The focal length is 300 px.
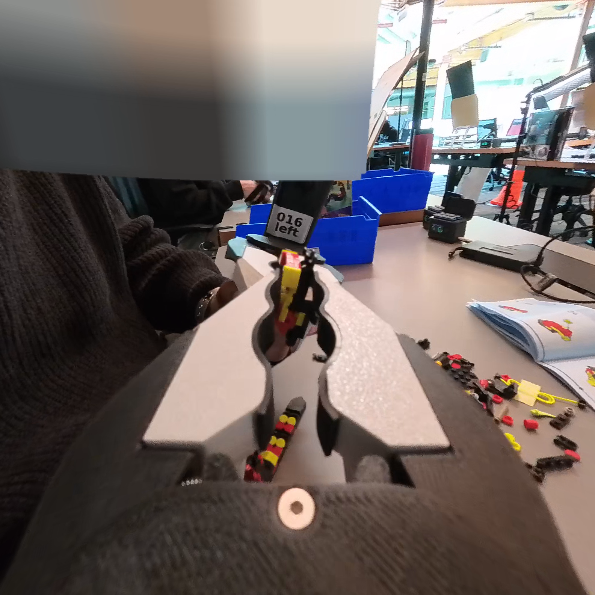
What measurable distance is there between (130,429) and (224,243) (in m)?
0.83

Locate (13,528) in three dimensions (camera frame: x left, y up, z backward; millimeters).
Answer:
(142, -115, -151)

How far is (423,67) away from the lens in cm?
143.2

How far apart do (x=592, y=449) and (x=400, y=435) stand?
11.45 inches

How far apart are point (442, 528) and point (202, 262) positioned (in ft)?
1.24

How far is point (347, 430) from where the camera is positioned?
0.07 metres

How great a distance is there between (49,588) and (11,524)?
16.9 cm

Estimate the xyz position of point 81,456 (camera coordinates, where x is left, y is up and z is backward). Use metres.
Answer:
(0.044, -0.032, -0.061)

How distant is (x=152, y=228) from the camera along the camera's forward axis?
0.41 meters

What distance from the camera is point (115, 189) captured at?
3.119 feet

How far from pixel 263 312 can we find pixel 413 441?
58mm

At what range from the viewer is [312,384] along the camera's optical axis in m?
0.33

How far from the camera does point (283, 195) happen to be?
273mm

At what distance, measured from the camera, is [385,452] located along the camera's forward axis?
0.206 ft

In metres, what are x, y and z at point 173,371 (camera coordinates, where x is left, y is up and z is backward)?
(0.033, -0.020, -0.080)

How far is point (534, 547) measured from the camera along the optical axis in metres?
0.05

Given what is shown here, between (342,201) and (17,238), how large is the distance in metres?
0.58

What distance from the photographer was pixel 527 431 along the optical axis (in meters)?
0.26
